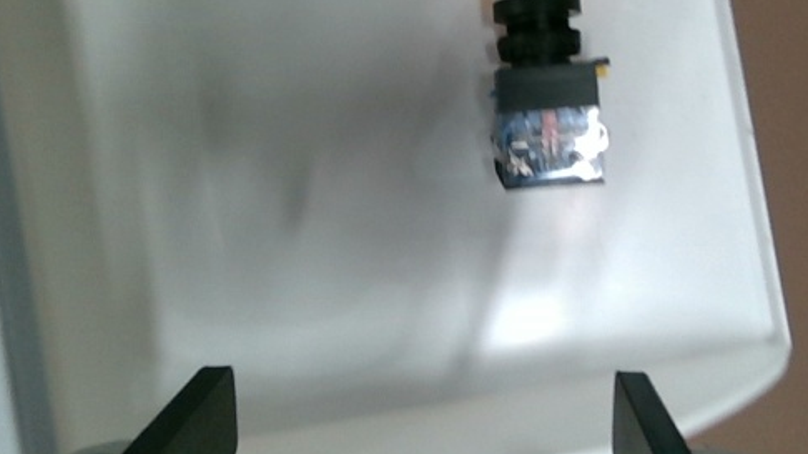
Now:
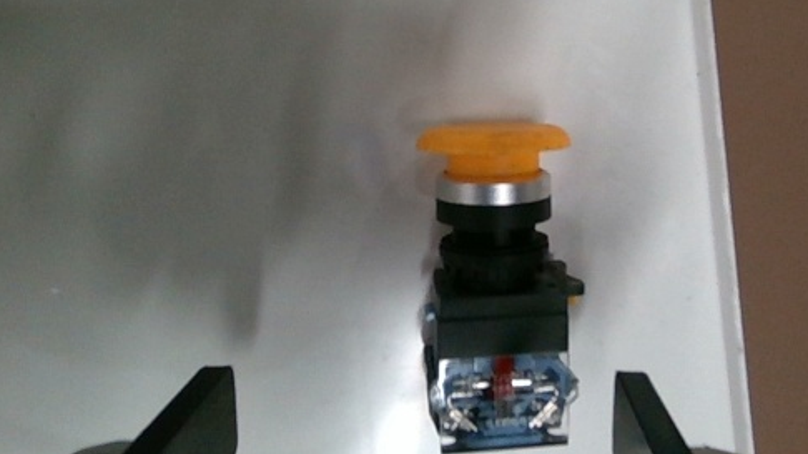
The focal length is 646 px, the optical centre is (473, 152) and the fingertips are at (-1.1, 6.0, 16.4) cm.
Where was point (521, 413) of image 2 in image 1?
[566, 157]
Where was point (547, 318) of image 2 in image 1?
[581, 80]
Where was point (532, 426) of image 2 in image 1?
[575, 169]
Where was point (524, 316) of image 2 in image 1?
[563, 79]
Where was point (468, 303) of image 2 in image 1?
[519, 71]
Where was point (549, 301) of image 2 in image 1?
[582, 67]
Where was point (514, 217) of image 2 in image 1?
[551, 3]
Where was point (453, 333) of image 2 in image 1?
[509, 94]
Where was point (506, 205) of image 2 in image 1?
out of view
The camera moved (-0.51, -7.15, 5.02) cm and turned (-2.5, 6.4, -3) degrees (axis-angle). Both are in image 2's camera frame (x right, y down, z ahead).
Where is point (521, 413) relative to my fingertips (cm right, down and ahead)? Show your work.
Match in image 1: (566, 157)
Lens distortion: small
With the camera's turn undone = (566, 157) rotated by (2.5, -6.4, 3) degrees = (494, 132)
Disparity in y = 132 - 413 = -281 px
Pixels from centre = 132 - 152 = -20 px
Depth = (focal length * move down - pixels from centre * move ahead) / disparity = (646 * (-7.15) - (-20) * 5.02) / (-281) = (-4618.9 - (-100.4)) / (-281) = -4518.5 / (-281) = 16.1 cm
Right of the camera = (x - centre x) * depth / focal length = (521 - 473) * 16.1 / 646 = 1.2 cm
Down from the camera = (y - centre y) * depth / focal length = (413 - 152) * 16.1 / 646 = 6.5 cm
Offset = (right, down, depth) - fingertips = (1.2, 6.5, 16.1) - (-1.1, 6.0, 16.4) = (2.3, 0.5, -0.3) cm
If I closed now, would that point be between the fingertips? maybe
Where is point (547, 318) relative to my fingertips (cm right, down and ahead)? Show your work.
Match in image 1: (581, 80)
Lens distortion: small
With the camera's turn undone = (581, 80) rotated by (2.5, -6.4, 3) degrees = (513, 56)
Disparity in y = 56 - 318 = -262 px
Pixels from centre = 56 - 152 = -96 px
Depth = (focal length * move down - pixels from centre * move ahead) / disparity = (646 * (-7.15) - (-96) * 5.02) / (-262) = (-4618.9 - (-481.92)) / (-262) = -4136.98 / (-262) = 15.8 cm
Right of the camera = (x - centre x) * depth / focal length = (547 - 473) * 15.8 / 646 = 1.8 cm
Down from the camera = (y - centre y) * depth / focal length = (318 - 152) * 15.8 / 646 = 4.1 cm
Offset = (right, down, depth) - fingertips = (1.8, 4.1, 15.8) - (-1.1, 6.0, 16.4) = (2.9, -1.9, -0.6) cm
If I closed now, would that point be between the fingertips? no
